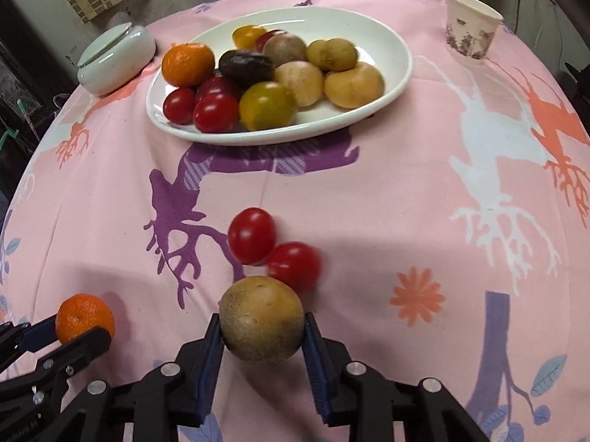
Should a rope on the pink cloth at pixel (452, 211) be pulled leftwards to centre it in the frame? Yes.
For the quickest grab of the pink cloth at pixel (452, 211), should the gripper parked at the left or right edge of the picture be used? Right.
